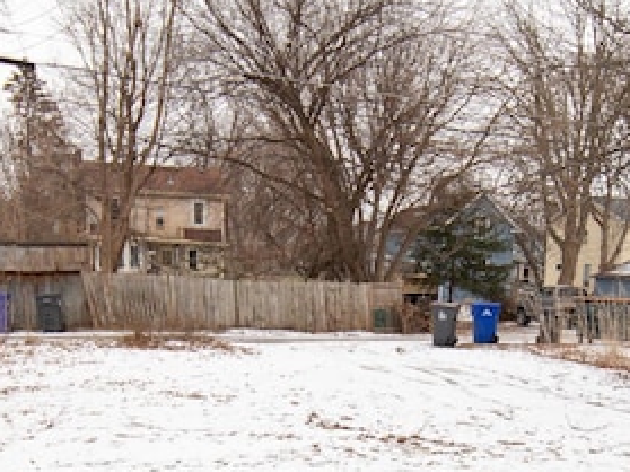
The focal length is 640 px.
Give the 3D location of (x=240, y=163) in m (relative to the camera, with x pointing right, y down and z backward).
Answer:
(-2.05, -1.90, -17.87)

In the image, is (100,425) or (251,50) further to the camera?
(251,50)

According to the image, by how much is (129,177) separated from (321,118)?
5834 millimetres

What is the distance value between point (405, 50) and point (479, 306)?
7.81m

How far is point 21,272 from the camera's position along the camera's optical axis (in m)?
16.2

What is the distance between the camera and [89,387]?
849cm

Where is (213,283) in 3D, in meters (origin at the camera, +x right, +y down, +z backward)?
(-2.77, 1.34, -17.32)

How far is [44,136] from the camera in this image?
96.4ft

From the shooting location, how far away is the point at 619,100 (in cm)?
825

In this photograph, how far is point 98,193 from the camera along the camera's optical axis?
984 inches

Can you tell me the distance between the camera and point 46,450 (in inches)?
216

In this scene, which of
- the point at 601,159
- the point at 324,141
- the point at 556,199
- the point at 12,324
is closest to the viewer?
the point at 601,159

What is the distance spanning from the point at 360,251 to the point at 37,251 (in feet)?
30.2

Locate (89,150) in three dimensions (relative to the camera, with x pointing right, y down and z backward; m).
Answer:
(-8.34, -3.06, -24.10)

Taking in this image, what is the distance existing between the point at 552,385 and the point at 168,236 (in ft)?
106

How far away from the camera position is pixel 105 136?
19.4 m

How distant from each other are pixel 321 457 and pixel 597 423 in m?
3.38

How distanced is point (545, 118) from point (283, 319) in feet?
27.9

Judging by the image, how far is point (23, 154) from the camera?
29.7m

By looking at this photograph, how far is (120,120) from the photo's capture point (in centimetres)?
1888

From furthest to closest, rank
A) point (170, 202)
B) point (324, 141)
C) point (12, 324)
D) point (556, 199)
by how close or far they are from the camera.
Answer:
1. point (170, 202)
2. point (556, 199)
3. point (324, 141)
4. point (12, 324)

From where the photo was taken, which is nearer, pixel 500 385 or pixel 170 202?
pixel 500 385

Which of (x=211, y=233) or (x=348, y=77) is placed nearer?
(x=348, y=77)
